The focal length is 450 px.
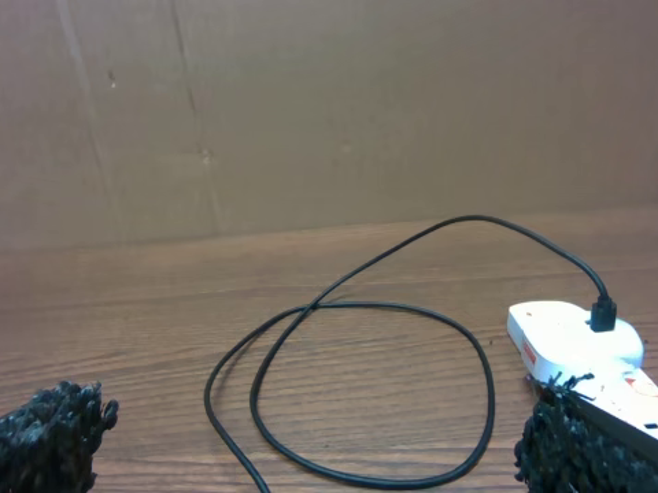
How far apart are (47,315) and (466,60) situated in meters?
0.58

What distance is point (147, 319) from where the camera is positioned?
46.6cm

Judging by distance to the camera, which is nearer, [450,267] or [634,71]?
[450,267]

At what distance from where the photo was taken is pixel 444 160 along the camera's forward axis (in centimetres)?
60.4

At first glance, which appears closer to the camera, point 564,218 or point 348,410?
point 348,410

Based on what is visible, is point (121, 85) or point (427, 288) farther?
point (121, 85)

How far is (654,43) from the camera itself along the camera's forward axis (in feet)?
1.76

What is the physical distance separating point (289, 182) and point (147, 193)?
0.671 ft

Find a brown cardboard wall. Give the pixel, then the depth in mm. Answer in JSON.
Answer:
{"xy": [324, 110], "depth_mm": 577}

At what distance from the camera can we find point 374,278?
0.50m

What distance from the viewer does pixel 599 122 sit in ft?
1.90

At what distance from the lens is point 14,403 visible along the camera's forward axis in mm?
368

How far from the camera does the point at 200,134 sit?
59.2 centimetres

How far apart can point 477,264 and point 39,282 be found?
0.55 m

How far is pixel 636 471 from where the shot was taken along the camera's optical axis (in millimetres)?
67

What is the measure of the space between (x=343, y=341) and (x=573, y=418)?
0.33 meters

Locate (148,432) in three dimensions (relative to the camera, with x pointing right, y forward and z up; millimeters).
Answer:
(-135, 329, -139)

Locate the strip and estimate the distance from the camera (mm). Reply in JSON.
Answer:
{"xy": [570, 345], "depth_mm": 295}

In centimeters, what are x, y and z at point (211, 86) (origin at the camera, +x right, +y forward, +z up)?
(-15.1, 56.5, 20.5)
